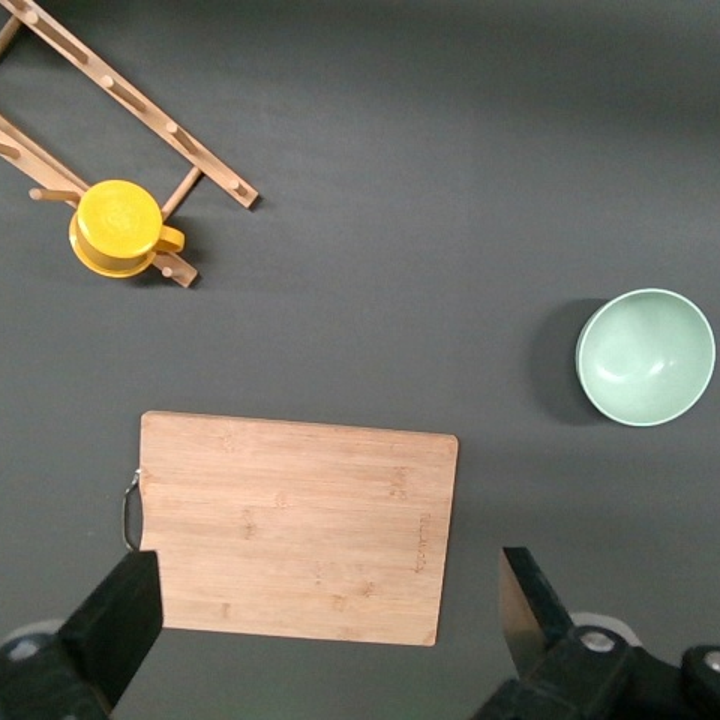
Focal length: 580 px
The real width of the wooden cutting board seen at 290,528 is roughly three hundred twenty-three millimetres.
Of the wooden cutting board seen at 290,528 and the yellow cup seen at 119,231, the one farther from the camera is the wooden cutting board.
